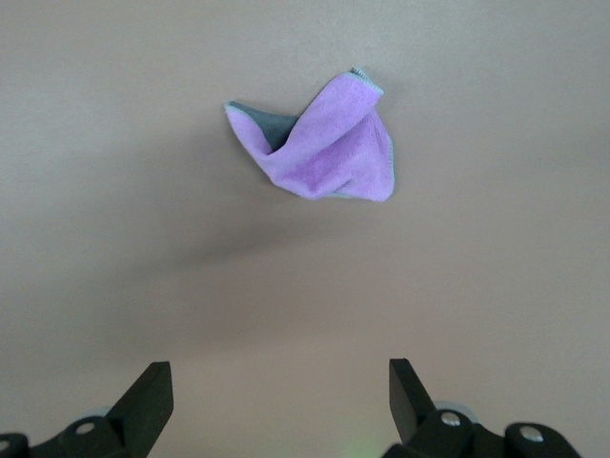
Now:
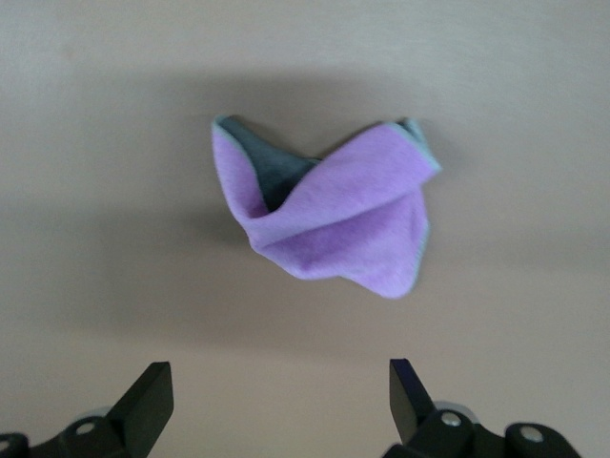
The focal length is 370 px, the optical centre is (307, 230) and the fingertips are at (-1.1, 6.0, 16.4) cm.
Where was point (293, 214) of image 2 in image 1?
[295, 144]
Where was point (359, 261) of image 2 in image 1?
[349, 173]
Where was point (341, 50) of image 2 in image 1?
[297, 34]
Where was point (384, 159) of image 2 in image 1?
[345, 96]
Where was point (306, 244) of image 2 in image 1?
[309, 173]
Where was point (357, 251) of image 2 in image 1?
[345, 166]
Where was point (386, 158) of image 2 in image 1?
[346, 95]
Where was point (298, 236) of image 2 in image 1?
[302, 166]
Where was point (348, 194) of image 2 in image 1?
[327, 124]
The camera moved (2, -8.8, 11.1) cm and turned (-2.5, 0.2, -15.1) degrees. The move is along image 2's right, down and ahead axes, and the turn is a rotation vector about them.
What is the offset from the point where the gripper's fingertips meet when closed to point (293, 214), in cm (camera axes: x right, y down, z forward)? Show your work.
Same point in image 1: (295, 144)
Lens distortion: small
Without the rotation = (295, 144) rotated by (2.5, -0.2, 15.1) degrees = (319, 127)
Disparity in y = 127 − 214 = -87 px
Pixels from centre = 127 − 230 = -103 px
Depth = (focal length × move down − pixels from centre × move ahead) ÷ disparity = (370 × (-8.8) − (-103) × 11.1) ÷ (-87) = (-3256 − (-1143.3)) ÷ (-87) = -2112.7 ÷ (-87) = 24.3 cm
Right of the camera = (x − centre x) × depth ÷ focal length = (293 − 307) × 24.3 ÷ 370 = -0.9 cm
Down from the camera = (y − centre y) × depth ÷ focal length = (214 − 230) × 24.3 ÷ 370 = -1.1 cm
Offset = (right, down, depth) − fingertips = (-0.9, -1.1, 24.3) − (-1.1, 6.0, 16.4) = (0.2, -7.1, 7.9) cm
Would closing now pinch that exact spot? no
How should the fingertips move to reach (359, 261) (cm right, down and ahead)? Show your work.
Same point in image 1: (349, 173)
Lens distortion: small
Without the rotation = (349, 173) rotated by (2.5, -0.2, 15.1) degrees = (364, 169)
Disparity in y = 169 − 261 = -92 px
Pixels from centre = 169 − 230 = -61 px
Depth = (focal length × move down − pixels from centre × move ahead) ÷ disparity = (370 × (-8.8) − (-61) × 11.1) ÷ (-92) = (-3256 − (-677.1)) ÷ (-92) = -2578.9 ÷ (-92) = 28.0 cm
Right of the camera = (x − centre x) × depth ÷ focal length = (359 − 307) × 28.0 ÷ 370 = 3.9 cm
Down from the camera = (y − centre y) × depth ÷ focal length = (261 − 230) × 28.0 ÷ 370 = 2.3 cm
Offset = (right, down, depth) − fingertips = (3.9, 2.3, 28.0) − (-1.1, 6.0, 16.4) = (5.0, -3.7, 11.6) cm
Would closing now pinch that exact spot? no
